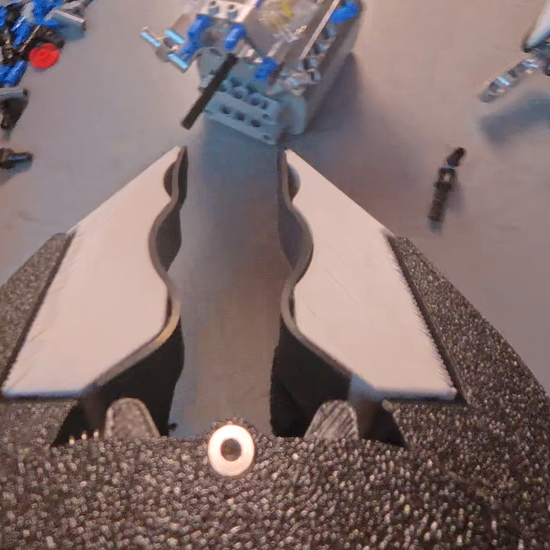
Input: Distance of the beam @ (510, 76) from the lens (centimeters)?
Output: 17.7 cm.
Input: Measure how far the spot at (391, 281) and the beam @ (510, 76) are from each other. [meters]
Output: 0.153 m.
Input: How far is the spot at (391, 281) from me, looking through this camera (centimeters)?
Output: 8.7 cm.
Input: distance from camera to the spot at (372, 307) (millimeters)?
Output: 82 mm.
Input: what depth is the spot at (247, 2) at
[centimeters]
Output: 12.7 cm.
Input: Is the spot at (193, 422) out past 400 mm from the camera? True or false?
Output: False.
